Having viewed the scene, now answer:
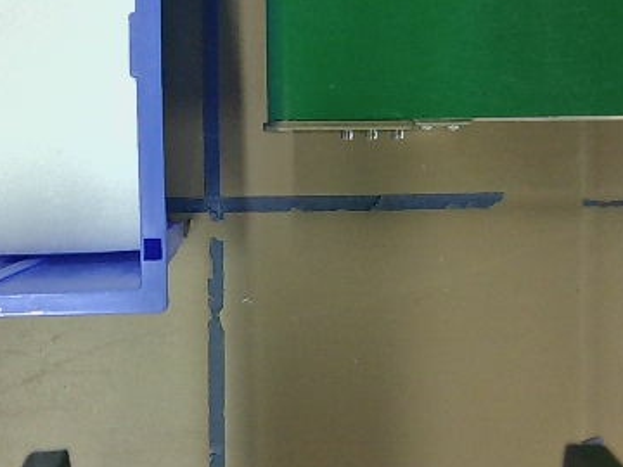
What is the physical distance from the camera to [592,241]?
20.67 inches

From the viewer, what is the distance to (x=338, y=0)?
43.2 cm

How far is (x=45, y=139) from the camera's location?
0.455m

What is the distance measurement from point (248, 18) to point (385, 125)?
0.411 ft

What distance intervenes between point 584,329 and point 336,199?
0.582ft

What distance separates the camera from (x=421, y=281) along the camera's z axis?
51.7cm

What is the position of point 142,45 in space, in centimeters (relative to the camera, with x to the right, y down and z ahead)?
(-7.7, -8.6, 35.9)

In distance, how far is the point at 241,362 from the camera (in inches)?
20.05

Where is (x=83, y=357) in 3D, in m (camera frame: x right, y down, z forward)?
(-0.143, 0.078, 0.500)

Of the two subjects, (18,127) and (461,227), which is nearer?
(18,127)

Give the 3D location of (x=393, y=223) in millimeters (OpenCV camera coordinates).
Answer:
(52, -6, 513)

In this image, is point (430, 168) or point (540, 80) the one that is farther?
point (430, 168)

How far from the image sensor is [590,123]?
1.707ft

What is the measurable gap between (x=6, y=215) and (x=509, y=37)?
0.991 feet

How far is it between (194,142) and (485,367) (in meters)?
0.233

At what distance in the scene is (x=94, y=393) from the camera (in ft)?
1.646

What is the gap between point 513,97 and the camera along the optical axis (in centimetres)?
44.3

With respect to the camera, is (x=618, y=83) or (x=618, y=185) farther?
(x=618, y=185)

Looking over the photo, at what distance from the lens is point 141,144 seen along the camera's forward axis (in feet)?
1.193

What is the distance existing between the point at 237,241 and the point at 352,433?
141 mm

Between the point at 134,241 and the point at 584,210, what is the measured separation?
0.283 m
